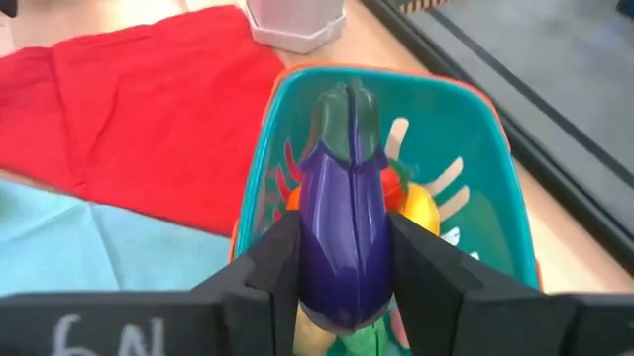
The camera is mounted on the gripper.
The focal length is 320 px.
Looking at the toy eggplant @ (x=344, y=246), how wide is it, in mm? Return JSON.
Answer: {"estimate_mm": 26}
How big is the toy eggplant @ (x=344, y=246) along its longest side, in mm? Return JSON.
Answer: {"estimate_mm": 76}
